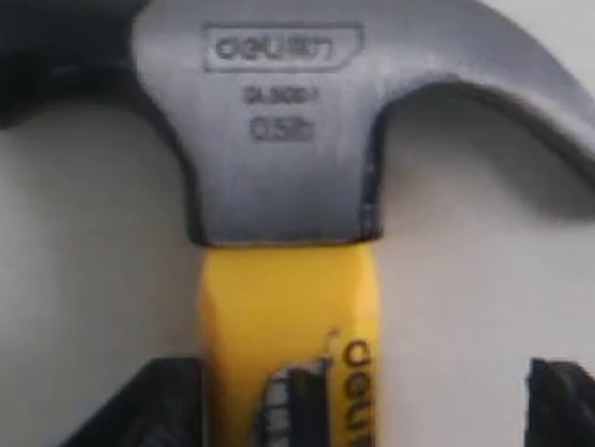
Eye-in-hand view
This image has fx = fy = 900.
The TCP must translate sideways to align with the hammer, by 13 millimeters left.
